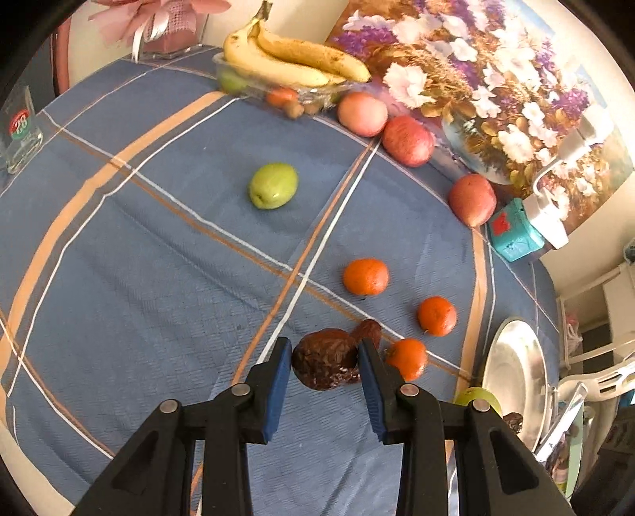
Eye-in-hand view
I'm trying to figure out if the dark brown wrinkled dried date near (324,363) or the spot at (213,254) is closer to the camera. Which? the dark brown wrinkled dried date near (324,363)
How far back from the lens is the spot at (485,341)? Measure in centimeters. around 25.1 centimeters
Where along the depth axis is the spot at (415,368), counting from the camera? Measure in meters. around 0.172 meters
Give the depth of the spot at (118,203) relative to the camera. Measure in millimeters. around 154 millimeters
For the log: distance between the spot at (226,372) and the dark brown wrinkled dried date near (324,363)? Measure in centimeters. around 8.1 centimeters
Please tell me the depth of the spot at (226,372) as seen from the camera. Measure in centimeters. around 14.8 centimeters
